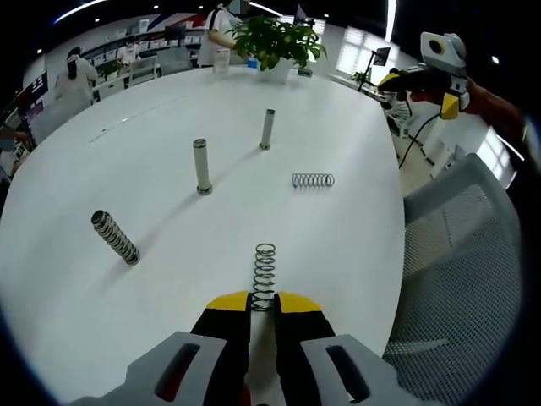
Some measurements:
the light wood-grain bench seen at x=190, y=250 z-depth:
No light wood-grain bench in view
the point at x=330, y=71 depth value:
3752 millimeters
